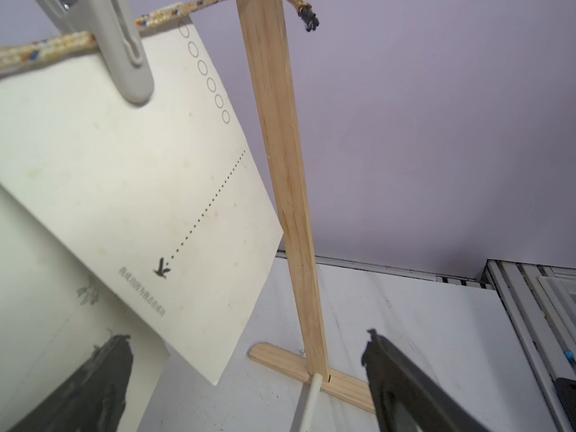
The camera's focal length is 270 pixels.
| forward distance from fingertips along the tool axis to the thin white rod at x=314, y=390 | 6.0in. |
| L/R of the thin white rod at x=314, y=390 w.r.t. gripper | Right. |
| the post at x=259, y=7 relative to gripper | Right: 0.2in, up: 4.4in, forward: 5.1in. |
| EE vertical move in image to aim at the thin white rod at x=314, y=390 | Down. |
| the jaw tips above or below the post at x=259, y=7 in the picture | Below. |
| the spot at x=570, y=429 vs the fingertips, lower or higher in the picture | Lower. |
